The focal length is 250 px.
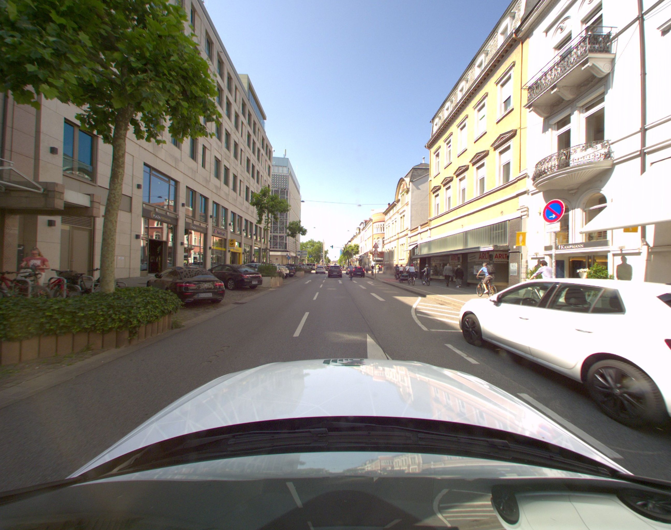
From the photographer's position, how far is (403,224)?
1495 inches

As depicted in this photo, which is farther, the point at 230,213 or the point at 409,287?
the point at 230,213

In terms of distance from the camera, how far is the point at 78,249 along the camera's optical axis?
13.0m

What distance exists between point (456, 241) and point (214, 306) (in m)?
18.7

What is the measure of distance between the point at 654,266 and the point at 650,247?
2.07 ft

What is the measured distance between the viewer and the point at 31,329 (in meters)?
3.99

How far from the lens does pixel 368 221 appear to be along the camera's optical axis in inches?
3073

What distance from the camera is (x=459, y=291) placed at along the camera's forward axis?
15.8 meters

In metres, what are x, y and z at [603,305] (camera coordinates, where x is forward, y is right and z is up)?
(2.90, 3.05, -0.48)

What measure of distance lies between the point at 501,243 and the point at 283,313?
14.0 meters

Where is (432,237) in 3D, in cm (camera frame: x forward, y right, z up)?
(2589, 948, 260)

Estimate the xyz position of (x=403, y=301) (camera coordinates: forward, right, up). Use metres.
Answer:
(11.58, 2.92, -1.71)

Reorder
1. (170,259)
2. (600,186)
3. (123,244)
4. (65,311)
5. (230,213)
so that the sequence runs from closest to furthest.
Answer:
(65,311) → (600,186) → (123,244) → (170,259) → (230,213)

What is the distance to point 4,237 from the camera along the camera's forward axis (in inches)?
393

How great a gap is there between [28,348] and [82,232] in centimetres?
1295

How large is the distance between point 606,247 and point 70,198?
799 inches

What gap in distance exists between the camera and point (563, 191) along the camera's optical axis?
11358 millimetres

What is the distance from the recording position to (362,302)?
10.6 m

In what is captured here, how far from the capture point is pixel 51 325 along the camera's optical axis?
4.10 meters

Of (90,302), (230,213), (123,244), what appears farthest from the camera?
(230,213)

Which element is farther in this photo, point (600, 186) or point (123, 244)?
point (123, 244)

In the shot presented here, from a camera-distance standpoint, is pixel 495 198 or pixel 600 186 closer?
pixel 600 186

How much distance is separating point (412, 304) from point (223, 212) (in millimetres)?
27591
